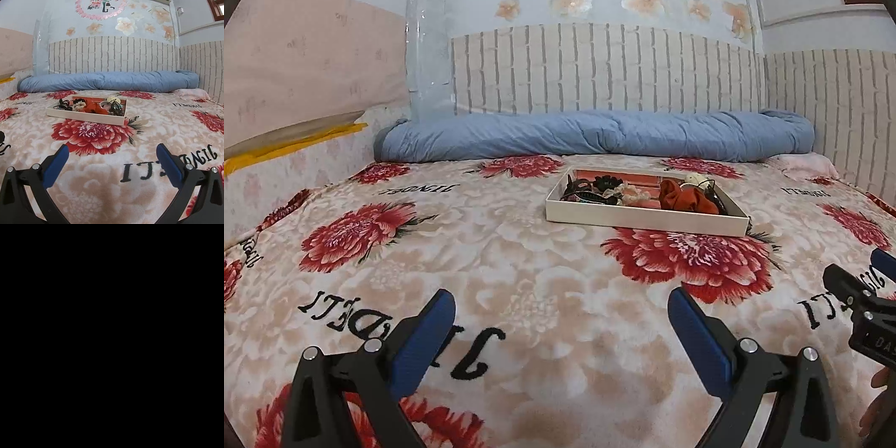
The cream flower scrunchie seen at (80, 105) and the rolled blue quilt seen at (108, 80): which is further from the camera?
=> the rolled blue quilt
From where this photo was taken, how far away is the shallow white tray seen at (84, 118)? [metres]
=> about 0.37 metres
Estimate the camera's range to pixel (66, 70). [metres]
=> about 1.22 metres
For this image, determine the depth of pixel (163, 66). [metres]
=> about 1.22 metres
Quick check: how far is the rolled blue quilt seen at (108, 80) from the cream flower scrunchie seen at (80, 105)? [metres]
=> about 0.49 metres
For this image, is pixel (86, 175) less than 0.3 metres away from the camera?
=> yes
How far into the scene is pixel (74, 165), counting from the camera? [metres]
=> about 0.19 metres
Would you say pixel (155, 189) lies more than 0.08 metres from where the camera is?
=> yes
